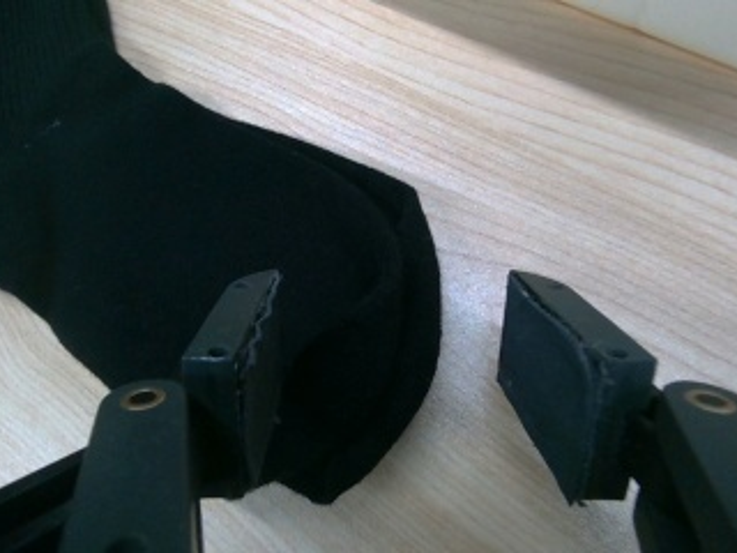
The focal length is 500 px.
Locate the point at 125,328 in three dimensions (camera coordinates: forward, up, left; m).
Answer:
(0.128, -0.014, 0.063)

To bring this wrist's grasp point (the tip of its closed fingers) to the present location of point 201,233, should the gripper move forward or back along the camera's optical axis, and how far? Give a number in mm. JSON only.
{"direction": "forward", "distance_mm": 24}

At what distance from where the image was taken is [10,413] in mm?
141

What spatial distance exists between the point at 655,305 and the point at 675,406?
6.4cm

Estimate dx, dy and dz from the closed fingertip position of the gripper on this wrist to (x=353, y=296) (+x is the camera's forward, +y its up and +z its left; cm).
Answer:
(0.1, 0.2, 0.8)

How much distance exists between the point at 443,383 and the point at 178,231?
0.08 metres

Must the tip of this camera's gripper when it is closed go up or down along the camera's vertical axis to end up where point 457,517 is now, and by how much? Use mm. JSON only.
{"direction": "down", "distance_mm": 49}

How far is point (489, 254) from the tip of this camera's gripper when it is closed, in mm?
36

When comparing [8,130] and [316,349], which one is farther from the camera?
[8,130]

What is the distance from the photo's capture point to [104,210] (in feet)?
0.49

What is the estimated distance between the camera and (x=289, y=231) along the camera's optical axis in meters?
0.13

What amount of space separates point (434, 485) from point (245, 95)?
0.13 m

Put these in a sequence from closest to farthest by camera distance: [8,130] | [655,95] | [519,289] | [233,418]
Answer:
[233,418], [519,289], [655,95], [8,130]

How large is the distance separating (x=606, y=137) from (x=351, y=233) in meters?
0.07

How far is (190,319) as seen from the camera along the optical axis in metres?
0.13

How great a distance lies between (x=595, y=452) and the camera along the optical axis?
7.4 centimetres

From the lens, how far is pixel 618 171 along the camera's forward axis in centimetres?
13.4

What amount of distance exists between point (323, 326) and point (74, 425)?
8.3cm

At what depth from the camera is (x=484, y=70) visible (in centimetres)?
15.0

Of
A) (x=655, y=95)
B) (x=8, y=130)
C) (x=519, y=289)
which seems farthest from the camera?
(x=8, y=130)

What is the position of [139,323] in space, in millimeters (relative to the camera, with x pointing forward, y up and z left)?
(128, -12, 60)

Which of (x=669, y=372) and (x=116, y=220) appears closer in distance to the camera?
(x=669, y=372)

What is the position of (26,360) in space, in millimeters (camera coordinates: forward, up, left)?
(145, -25, 103)

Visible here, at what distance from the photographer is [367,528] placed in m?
0.12

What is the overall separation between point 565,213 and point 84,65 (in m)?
0.16

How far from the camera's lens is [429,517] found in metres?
0.12

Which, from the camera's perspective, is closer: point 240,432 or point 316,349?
point 240,432
